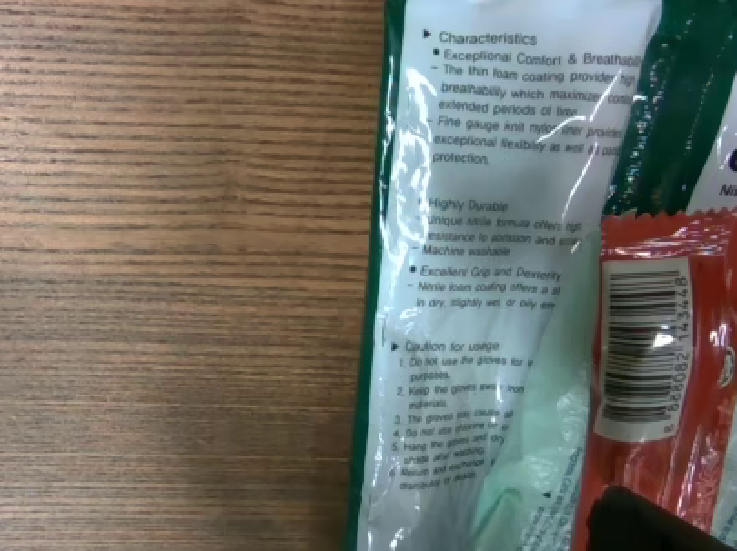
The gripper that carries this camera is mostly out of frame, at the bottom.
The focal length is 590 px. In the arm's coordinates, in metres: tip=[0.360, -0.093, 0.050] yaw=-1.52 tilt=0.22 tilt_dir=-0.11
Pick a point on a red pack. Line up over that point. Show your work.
Red pack: at (674, 299)
Going straight down, the gripper lands at: (271, 391)
Offset right in the picture ≈ 0.066 m
Offset up in the picture ≈ 0.036 m
Picture right, in the arm's axes = (cos(yaw), sin(yaw)) = (cos(-1.52), sin(-1.52)) = (0.051, -0.999)
Picture up, in the arm's axes = (-sin(yaw), cos(yaw)) = (0.999, 0.051)
Move = offset right · picture right + offset up · picture up = 0.066 · (0.051, -0.999) + 0.036 · (0.999, 0.051) = (0.039, -0.064) m
Goal = tip + move = (0.360, -0.093) + (0.039, -0.064) = (0.399, -0.157) m
Distance to move = √(0.039² + (-0.064)²) = 0.075 m
Lined up before moving (within 0.02 m)? 0.075 ≥ 0.02, so no
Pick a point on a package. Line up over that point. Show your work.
Package: at (512, 60)
Going straight down, the gripper lands at: (271, 391)
Offset right in the picture ≈ 0.050 m
Offset up in the picture ≈ 0.079 m
Picture right, in the arm's axes = (cos(yaw), sin(yaw)) = (cos(-1.52), sin(-1.52)) = (0.051, -0.999)
Picture up, in the arm's axes = (-sin(yaw), cos(yaw)) = (0.999, 0.051)
Move = offset right · picture right + offset up · picture up = 0.050 · (0.051, -0.999) + 0.079 · (0.999, 0.051) = (0.081, -0.046) m
Goal = tip + move = (0.360, -0.093) + (0.081, -0.046) = (0.441, -0.139) m
Distance to move = √(0.081² + (-0.046)²) = 0.093 m
Lined up before moving (within 0.02 m)? 0.093 ≥ 0.02, so no
